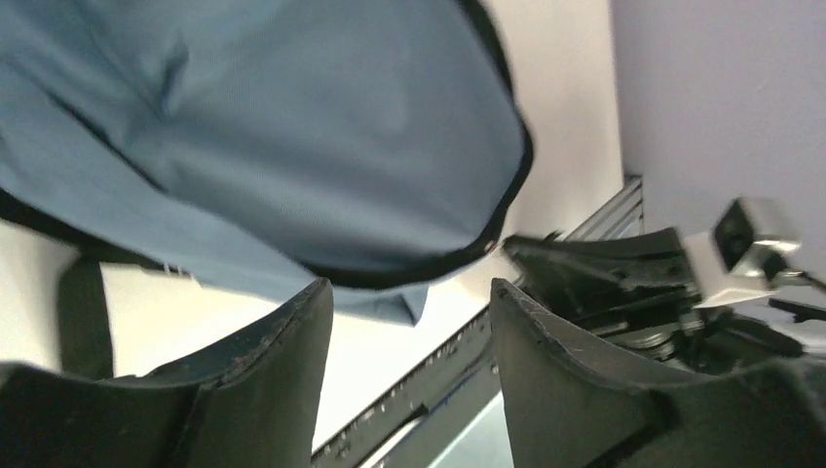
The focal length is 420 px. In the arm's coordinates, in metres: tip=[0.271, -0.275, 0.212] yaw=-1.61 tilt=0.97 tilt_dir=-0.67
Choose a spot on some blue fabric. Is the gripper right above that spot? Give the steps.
Blue fabric: pixel (292, 127)
Going straight down, the gripper lands at: (281, 245)
Offset right in the image ≈ 0.016 m
Offset up in the image ≈ 0.067 m
Image right, in the arm's axes = (cos(yaw), sin(yaw)) = (cos(-1.61), sin(-1.61)) = (-0.039, -0.999)
Image up, in the arm's axes = (-sin(yaw), cos(yaw)) = (0.999, -0.039)
Move = offset right × image right + offset up × image up = 0.016 × (-0.039, -0.999) + 0.067 × (0.999, -0.039) = (0.066, -0.019) m
Goal = tip + move = (0.271, -0.275) + (0.066, -0.019) = (0.337, -0.294) m
Distance to move = √(0.066² + (-0.019)²) = 0.069 m
Lined up (within 0.02 m)? 0.069 ≥ 0.02, so no
